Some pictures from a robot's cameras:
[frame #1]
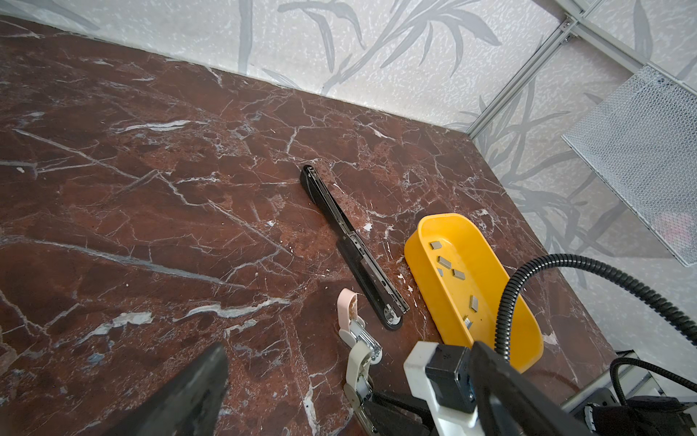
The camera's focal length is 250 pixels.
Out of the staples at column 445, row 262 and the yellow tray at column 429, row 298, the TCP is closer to the yellow tray.
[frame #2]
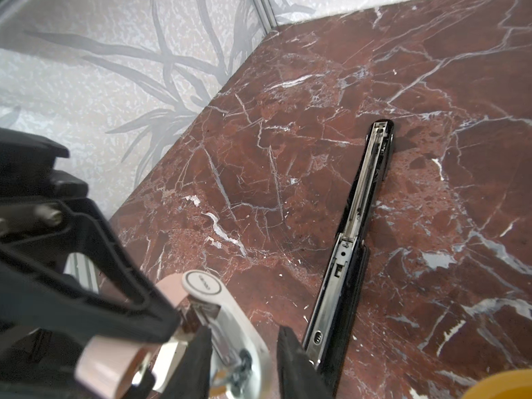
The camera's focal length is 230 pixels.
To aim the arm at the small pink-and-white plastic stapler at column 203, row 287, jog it 18 mm to the left and 1 mm up.
